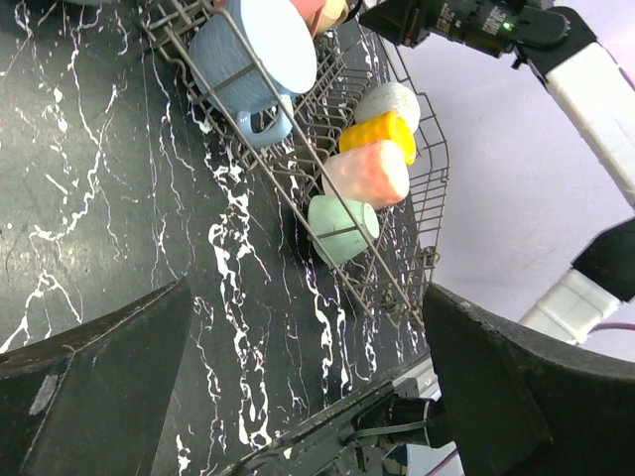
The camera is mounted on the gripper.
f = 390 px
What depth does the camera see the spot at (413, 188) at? Close to 83.3 centimetres.
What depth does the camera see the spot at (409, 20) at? Close to 50.3 centimetres.
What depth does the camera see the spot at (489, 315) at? Close to 10.5 centimetres.
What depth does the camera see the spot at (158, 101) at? Close to 34.2 centimetres.
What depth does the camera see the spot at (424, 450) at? Close to 63.3 centimetres.
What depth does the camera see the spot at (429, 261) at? Close to 58.2 centimetres.
